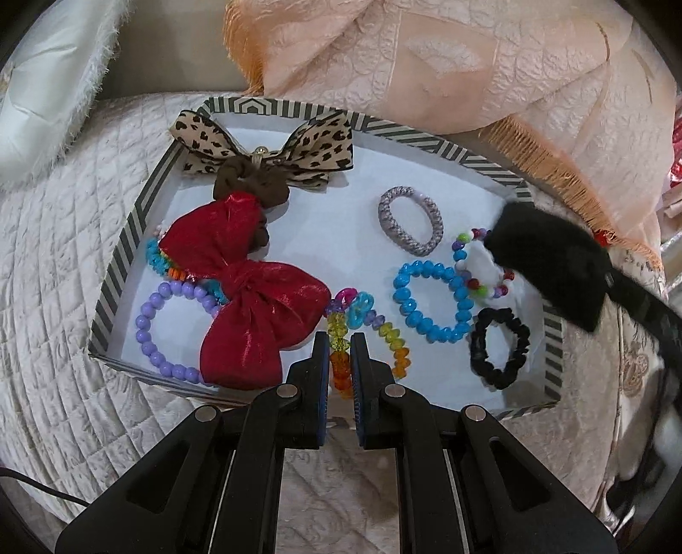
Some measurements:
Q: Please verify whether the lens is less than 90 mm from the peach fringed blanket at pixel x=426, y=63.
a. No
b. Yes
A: a.
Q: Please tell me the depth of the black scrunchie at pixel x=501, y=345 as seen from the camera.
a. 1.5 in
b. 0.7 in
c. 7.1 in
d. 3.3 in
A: c.
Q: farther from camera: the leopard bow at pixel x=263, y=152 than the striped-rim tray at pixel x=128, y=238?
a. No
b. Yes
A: b.
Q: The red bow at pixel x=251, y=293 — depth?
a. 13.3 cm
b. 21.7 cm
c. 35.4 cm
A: a.
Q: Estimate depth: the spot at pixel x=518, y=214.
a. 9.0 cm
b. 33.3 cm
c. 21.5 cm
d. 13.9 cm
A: d.
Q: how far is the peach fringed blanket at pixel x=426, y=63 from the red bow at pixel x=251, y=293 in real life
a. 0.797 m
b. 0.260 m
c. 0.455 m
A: b.
